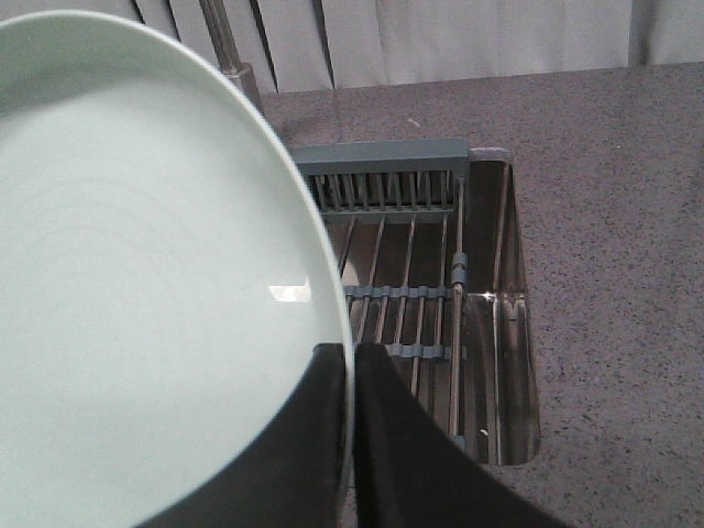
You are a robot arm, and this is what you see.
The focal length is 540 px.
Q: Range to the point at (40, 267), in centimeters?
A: 15.0
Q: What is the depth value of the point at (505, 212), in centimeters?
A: 55.5
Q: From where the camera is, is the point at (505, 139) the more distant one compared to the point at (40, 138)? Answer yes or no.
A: yes
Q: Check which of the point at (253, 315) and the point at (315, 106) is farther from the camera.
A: point at (315, 106)
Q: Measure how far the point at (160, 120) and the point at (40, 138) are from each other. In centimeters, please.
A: 3.6
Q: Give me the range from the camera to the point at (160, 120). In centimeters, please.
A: 14.0
